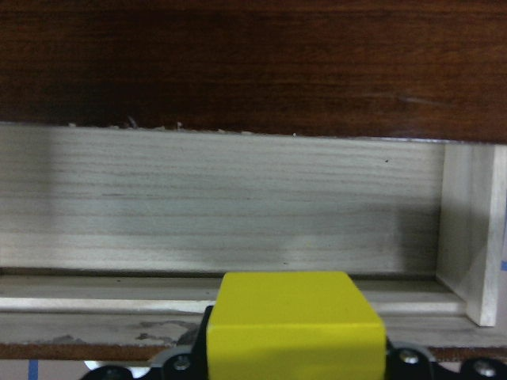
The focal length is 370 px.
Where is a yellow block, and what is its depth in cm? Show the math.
Pixel: (287, 324)
Opposite edges: (208, 325), (383, 325)
Span in the image = 383 - 208 = 175 px
Real span ~ 5.2 cm
Depth = focal length * real span / span in the image = 370 * 5.2 / 175 = 11.0 cm
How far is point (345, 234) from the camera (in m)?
0.233
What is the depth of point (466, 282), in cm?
20.7
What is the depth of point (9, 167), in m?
0.221
